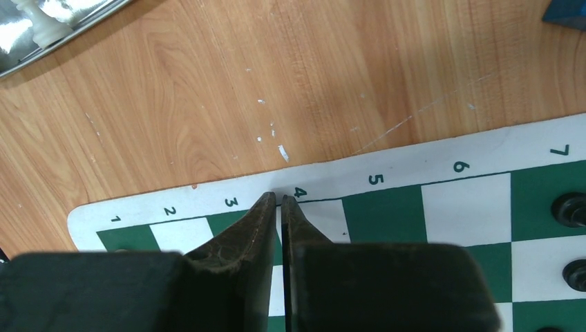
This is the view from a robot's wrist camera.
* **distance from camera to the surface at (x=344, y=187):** 0.143m
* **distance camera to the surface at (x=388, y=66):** 0.122m
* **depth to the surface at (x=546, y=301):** 0.148m
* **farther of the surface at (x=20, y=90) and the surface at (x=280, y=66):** the surface at (x=20, y=90)
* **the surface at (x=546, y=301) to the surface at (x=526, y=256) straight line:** 0.030m
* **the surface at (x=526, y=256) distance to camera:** 0.141m
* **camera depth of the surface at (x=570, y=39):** 0.109m
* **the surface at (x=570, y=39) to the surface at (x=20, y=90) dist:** 0.249m
